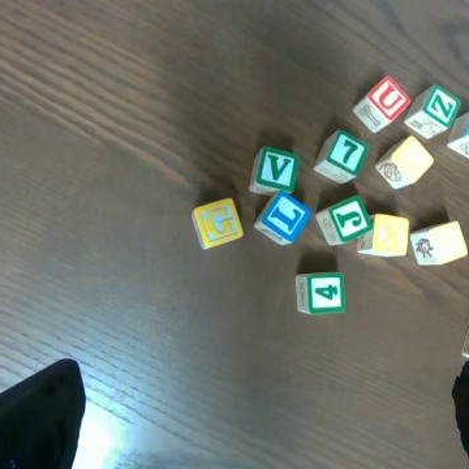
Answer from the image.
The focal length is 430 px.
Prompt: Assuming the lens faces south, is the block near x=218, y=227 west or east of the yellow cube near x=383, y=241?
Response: East

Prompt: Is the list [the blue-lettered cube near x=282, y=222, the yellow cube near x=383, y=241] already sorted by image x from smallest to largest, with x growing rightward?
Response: Yes

